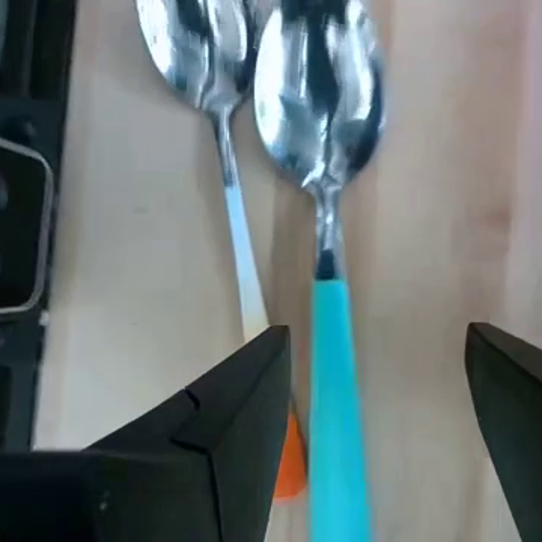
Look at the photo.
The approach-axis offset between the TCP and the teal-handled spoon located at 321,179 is 0.04 m.
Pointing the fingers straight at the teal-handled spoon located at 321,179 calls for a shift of 0.02 m left and 0.03 m up.
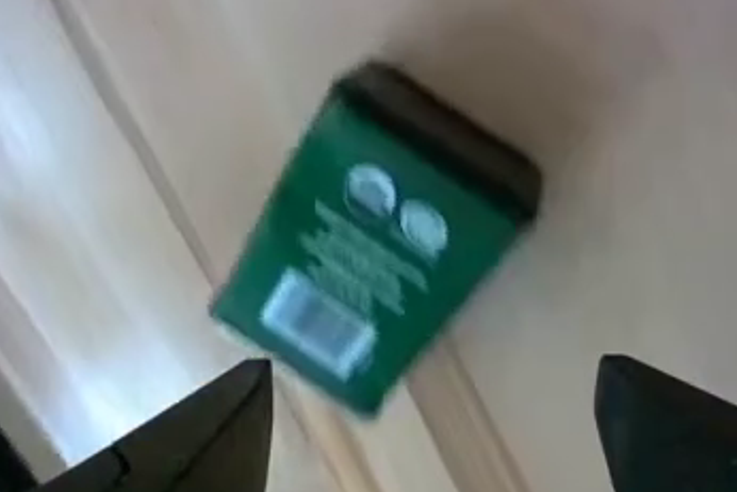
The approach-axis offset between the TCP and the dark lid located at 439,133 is 0.07 m.
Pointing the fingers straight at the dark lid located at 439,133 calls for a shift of 0.01 m right and 0.03 m up.
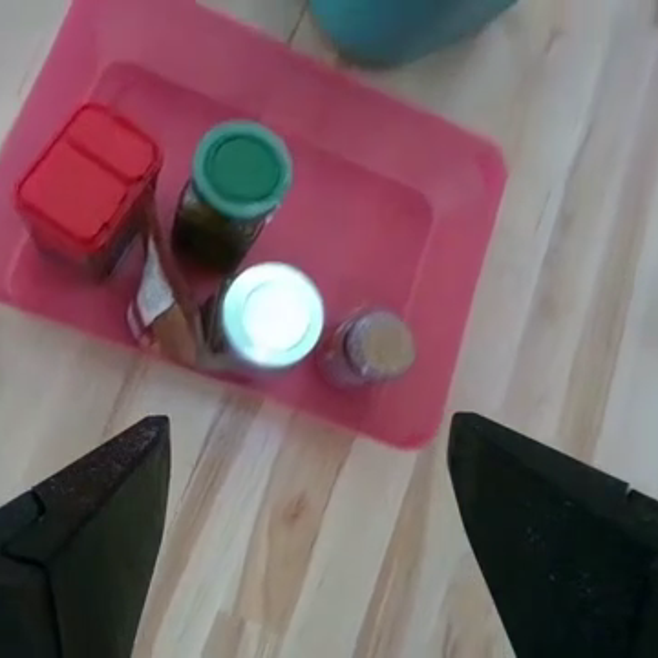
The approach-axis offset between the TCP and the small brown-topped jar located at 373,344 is 0.20 m.
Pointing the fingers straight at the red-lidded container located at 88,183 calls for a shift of 0.09 m left and 0.03 m up.
